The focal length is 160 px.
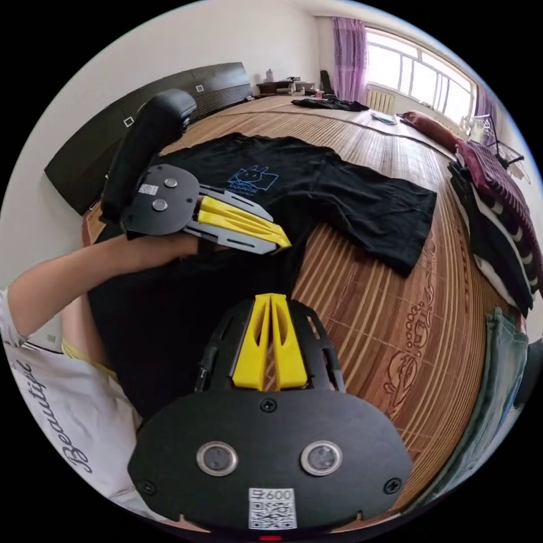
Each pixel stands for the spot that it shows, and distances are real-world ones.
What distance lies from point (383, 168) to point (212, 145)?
2.218ft

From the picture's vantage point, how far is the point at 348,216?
0.850 feet

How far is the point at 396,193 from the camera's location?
27.2 centimetres

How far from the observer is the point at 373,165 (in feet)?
1.129

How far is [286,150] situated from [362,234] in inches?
15.37

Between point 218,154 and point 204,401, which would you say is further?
point 218,154

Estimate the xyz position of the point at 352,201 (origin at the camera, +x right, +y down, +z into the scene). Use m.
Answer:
(0.164, -0.159, 0.280)

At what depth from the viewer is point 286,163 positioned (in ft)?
1.256

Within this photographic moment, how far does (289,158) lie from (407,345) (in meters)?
0.523

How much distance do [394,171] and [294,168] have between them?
0.996 feet

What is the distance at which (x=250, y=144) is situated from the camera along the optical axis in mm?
467

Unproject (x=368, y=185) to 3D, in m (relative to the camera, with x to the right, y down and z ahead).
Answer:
(0.226, -0.220, 0.296)

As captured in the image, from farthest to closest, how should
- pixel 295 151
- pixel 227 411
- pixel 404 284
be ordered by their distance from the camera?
pixel 295 151 → pixel 404 284 → pixel 227 411

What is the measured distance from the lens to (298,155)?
1.296 feet

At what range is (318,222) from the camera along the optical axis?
0.905 ft

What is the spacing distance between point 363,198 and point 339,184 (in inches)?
2.49

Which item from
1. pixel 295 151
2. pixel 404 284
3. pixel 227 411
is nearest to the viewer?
pixel 227 411

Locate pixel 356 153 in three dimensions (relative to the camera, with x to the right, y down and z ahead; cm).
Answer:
(27.4, -40.9, 37.7)

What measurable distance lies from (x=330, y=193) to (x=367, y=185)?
0.108 meters

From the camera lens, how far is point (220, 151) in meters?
0.487

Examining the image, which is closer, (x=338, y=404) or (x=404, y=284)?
(x=338, y=404)

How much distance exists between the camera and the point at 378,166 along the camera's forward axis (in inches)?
13.43

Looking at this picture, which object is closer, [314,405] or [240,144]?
[314,405]
